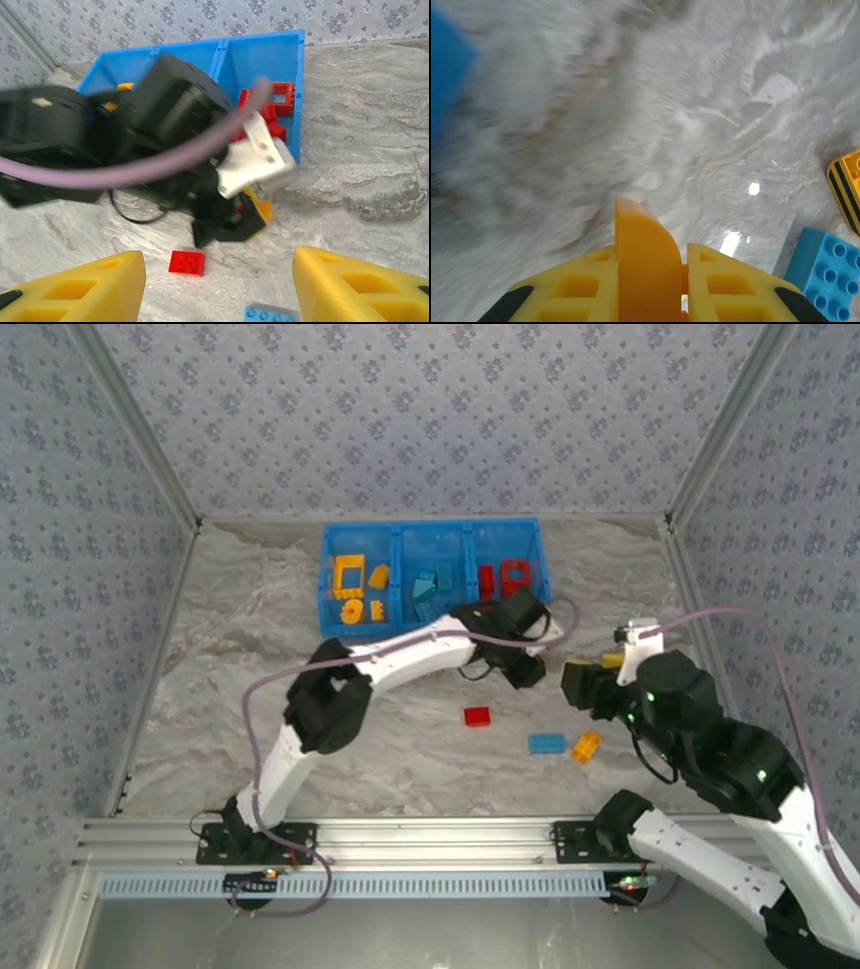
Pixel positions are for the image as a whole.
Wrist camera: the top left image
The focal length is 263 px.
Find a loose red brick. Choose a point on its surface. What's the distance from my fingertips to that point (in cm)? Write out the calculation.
Where the fingertips would meet: at (218, 260), depth ~ 9.3 cm
Loose red brick: at (187, 262), depth ~ 38.3 cm
Forward = object depth - fingertip depth = 38.3 - 9.3 = 29.0 cm
Right of the fingertips ~ -4.1 cm
Down from the fingertips ~ 11.3 cm
Straight-line distance = sqrt(forward**2 + right**2 + down**2) = sqrt(29.0**2 + (-4.1)**2 + 11.3**2) = 31.4 cm
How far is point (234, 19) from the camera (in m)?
0.634
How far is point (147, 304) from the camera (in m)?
0.386
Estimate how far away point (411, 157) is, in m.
0.412
